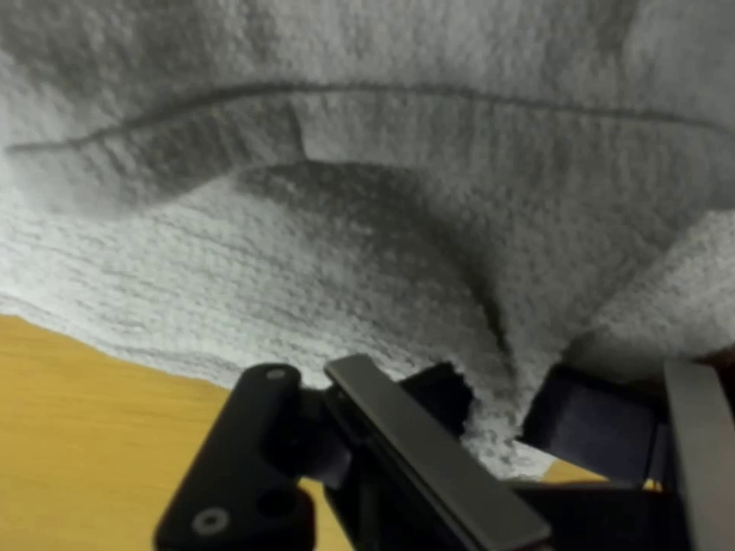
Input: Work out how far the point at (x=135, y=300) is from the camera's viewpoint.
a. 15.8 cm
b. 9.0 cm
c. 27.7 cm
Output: a
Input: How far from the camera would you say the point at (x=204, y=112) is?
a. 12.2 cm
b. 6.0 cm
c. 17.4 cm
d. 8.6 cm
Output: a
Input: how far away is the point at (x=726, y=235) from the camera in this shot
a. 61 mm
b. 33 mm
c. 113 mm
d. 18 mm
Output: c
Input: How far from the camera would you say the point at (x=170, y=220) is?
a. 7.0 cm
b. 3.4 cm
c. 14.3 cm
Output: c
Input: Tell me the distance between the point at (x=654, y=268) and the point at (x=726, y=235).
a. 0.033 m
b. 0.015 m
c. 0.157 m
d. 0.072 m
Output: b
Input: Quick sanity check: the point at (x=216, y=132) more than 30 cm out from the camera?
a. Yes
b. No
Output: b
